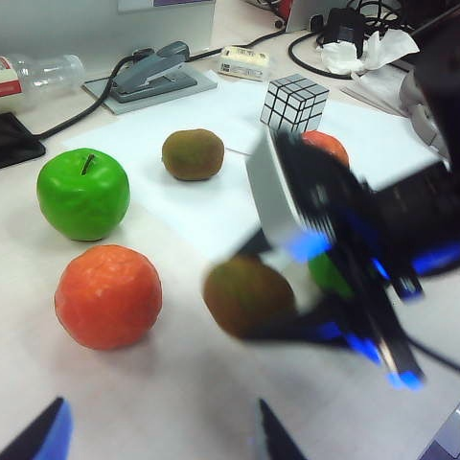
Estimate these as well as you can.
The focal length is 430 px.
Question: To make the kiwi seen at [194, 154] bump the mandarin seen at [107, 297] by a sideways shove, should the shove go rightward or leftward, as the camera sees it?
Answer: leftward

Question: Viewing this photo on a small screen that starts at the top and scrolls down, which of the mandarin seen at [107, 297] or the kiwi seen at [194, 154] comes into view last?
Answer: the mandarin

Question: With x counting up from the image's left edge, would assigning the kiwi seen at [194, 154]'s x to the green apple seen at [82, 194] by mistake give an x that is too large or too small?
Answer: too large

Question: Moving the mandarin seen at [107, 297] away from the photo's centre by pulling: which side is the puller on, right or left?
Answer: left

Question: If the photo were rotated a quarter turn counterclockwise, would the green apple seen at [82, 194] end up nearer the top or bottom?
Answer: bottom

